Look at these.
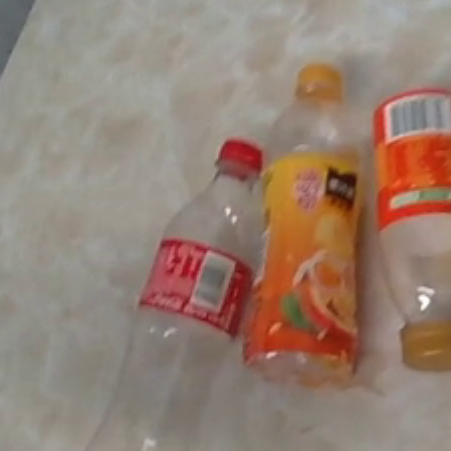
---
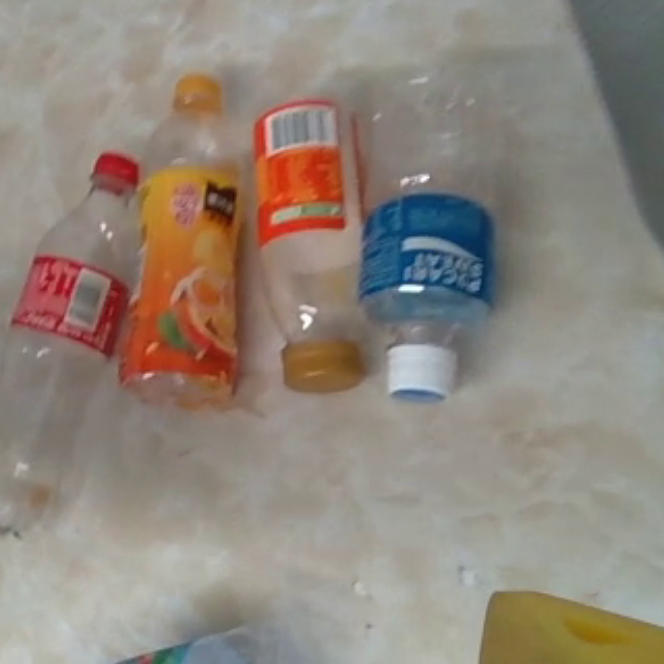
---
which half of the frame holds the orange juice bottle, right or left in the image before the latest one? right
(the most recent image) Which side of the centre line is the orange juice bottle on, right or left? left
